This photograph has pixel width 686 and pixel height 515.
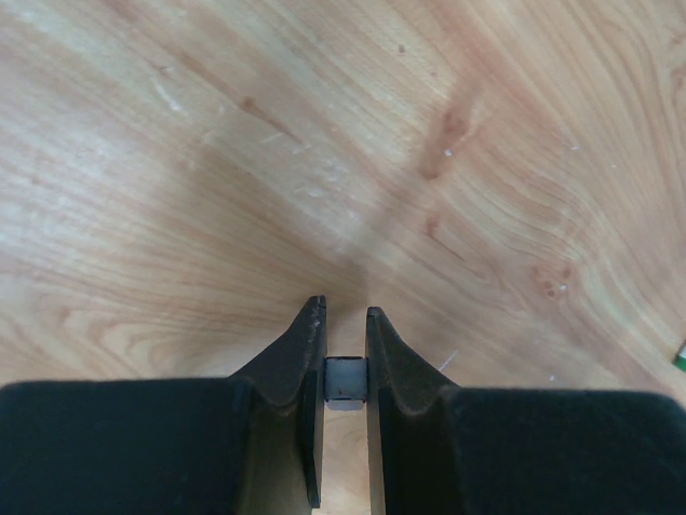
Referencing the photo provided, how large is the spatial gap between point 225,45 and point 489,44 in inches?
3.43

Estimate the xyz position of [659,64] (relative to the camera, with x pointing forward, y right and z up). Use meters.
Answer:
(0.169, 0.129, 0.079)

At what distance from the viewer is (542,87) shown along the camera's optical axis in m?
0.154

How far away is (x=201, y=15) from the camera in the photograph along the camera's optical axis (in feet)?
0.367

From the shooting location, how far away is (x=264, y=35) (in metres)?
0.118

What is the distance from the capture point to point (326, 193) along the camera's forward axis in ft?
0.457

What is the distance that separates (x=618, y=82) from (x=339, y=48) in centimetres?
11.8

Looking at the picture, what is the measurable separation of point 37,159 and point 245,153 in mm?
53

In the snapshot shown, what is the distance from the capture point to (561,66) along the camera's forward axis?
15.4 centimetres

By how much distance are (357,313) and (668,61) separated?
6.45 inches

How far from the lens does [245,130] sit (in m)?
0.125

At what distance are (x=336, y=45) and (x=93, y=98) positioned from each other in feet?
0.224

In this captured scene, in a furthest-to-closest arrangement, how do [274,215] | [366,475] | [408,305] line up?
[366,475], [408,305], [274,215]

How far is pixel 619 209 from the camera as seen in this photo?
18.8 cm

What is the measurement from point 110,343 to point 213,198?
0.184 ft

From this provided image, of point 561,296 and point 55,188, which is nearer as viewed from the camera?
point 55,188

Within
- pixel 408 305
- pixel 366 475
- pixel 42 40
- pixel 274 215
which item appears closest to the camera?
pixel 42 40

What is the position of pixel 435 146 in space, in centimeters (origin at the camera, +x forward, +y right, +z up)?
(14.7, 3.2, 3.9)

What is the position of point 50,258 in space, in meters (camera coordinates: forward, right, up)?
(0.118, -0.082, 0.000)

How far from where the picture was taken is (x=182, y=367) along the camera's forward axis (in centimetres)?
14.2

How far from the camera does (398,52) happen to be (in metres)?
0.132

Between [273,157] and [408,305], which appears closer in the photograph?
[273,157]

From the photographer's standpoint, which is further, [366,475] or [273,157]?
[366,475]
